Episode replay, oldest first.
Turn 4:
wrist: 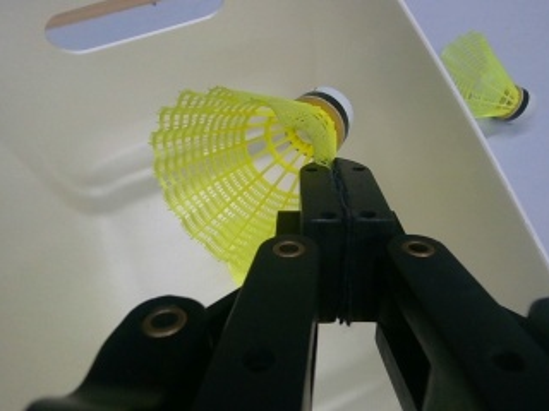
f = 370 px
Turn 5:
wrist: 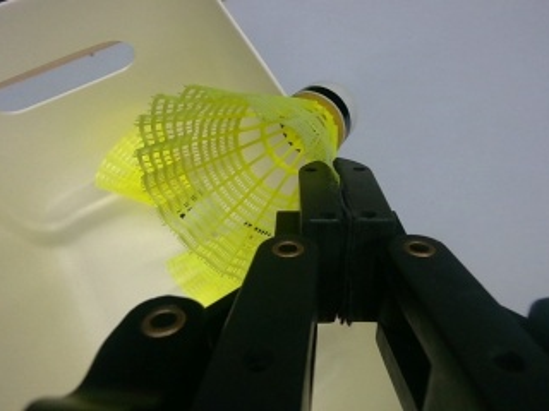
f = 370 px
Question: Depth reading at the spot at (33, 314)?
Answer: 27.3 cm

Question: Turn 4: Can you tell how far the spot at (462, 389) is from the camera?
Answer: 4.8 cm

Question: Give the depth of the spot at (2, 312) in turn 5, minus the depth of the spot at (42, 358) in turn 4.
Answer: 4.4 cm

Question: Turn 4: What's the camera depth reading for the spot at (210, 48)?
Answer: 21.7 cm

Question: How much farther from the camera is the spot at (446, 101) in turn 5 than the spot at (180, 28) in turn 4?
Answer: 13.6 cm

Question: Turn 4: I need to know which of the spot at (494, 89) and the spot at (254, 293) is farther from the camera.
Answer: the spot at (494, 89)

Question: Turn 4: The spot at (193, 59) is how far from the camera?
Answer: 21.9 cm

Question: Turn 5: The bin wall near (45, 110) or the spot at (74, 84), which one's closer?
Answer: the bin wall near (45, 110)

